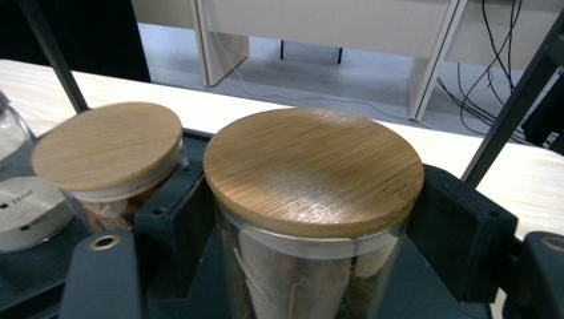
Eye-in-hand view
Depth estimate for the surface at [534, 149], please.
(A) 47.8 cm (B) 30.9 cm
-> (B)
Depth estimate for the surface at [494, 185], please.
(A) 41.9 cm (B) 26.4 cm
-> (B)
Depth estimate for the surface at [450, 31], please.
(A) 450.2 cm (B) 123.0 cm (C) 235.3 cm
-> (B)
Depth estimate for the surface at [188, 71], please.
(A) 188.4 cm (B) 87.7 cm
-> (A)
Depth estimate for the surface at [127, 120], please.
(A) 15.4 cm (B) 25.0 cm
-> (A)
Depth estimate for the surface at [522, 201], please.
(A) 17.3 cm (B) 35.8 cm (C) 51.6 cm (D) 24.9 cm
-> (D)
